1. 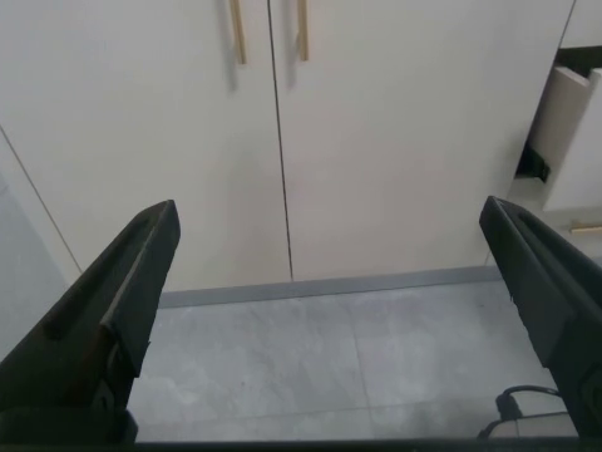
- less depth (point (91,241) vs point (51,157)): point (51,157)
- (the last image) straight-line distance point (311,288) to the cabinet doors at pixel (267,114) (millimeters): 504
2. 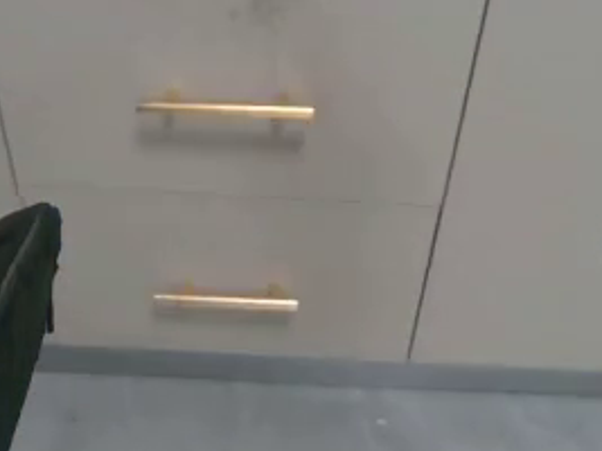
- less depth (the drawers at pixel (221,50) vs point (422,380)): drawers at pixel (221,50)
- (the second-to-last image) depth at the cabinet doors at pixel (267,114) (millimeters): 621
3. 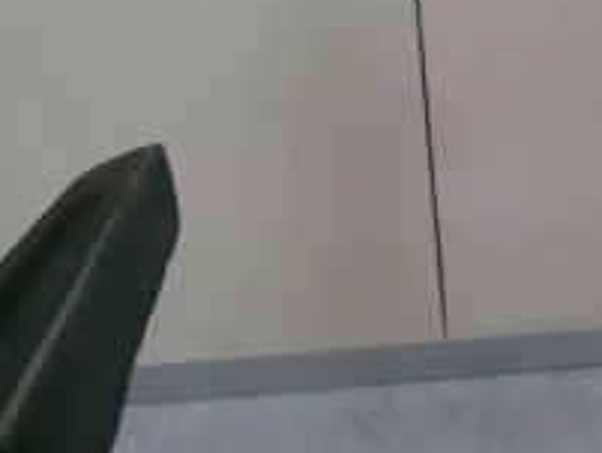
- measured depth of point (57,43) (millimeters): 677
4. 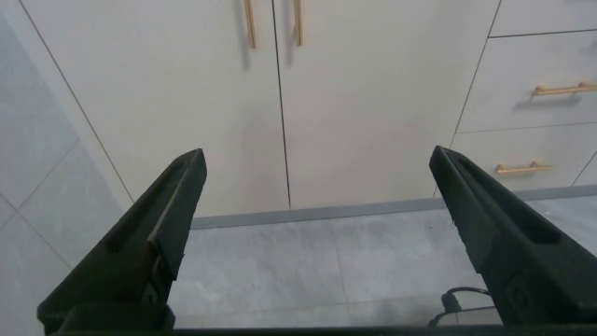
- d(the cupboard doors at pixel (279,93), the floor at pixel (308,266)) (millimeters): 511
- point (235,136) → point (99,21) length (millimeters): 320
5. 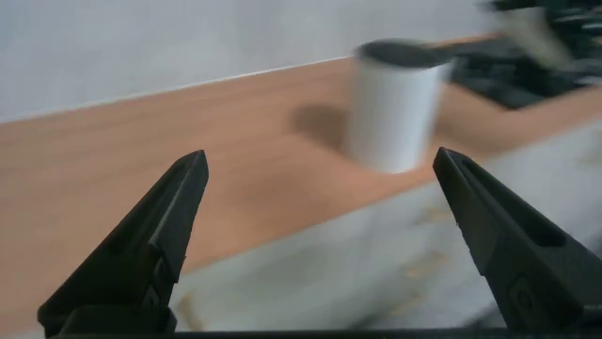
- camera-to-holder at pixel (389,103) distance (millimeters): 494
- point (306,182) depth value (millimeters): 562
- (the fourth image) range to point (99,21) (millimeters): 502
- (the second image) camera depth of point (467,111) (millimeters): 671
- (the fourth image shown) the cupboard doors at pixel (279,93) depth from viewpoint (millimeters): 634
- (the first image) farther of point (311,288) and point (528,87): point (311,288)
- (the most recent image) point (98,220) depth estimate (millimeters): 493
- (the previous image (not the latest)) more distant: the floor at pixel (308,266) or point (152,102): floor at pixel (308,266)
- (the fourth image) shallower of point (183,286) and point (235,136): point (235,136)
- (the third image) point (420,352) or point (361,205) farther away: point (420,352)
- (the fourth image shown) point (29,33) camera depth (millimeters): 499
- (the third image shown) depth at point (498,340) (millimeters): 962
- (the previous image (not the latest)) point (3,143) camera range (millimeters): 453
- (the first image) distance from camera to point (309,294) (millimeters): 1001
